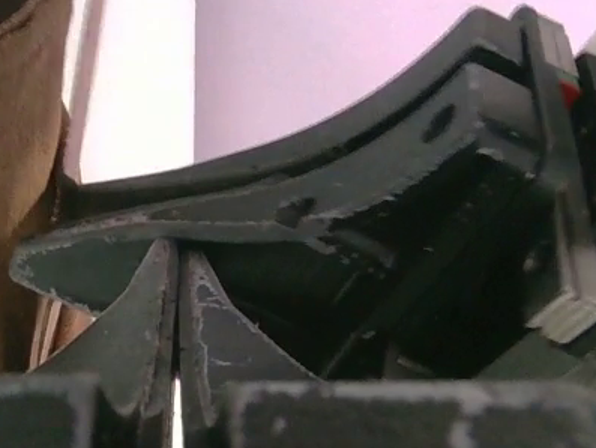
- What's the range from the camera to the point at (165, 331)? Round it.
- Around 4 inches.
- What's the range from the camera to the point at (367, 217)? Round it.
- Around 5 inches.
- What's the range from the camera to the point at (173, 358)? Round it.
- Around 3 inches.
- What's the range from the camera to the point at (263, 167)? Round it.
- Around 6 inches.
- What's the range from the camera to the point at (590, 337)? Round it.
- Around 4 inches.
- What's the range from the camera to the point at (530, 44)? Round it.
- Around 5 inches.
